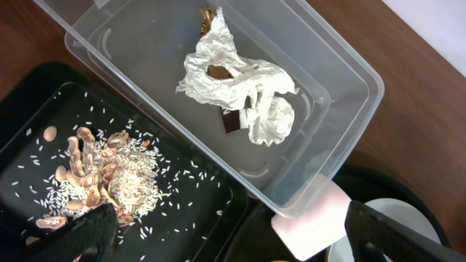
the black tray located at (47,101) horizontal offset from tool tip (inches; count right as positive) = -8.5
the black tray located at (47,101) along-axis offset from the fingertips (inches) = 7.4
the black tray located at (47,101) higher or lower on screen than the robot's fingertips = higher
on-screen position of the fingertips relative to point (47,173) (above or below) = below
